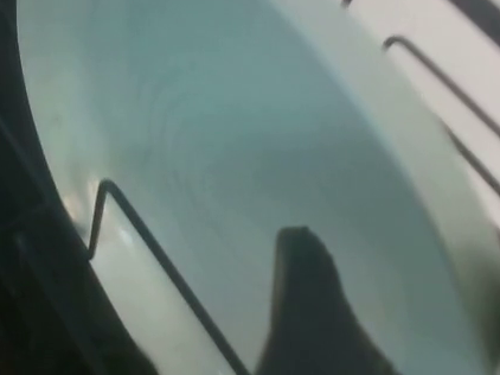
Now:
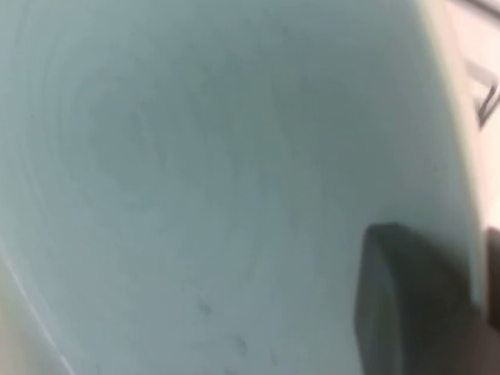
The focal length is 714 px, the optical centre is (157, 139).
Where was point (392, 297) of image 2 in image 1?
on the gripper
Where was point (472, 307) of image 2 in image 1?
on the gripper
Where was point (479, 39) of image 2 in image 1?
out of view
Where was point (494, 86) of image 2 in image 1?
out of view
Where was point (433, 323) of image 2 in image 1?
on the gripper
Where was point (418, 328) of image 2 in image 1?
on the gripper
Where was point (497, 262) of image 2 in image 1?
on the gripper
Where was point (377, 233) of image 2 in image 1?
on the gripper
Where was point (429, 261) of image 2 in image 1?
on the gripper
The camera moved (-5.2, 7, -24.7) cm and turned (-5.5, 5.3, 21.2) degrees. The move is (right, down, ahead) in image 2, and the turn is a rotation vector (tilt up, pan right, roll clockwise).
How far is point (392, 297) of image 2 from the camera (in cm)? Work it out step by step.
Same point in image 1: it moves with the camera, so can't triangulate
Estimated depth ≈ 9.3 cm
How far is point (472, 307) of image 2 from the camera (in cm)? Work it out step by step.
Same point in image 1: it moves with the camera, so can't triangulate
Estimated depth ≈ 8.5 cm
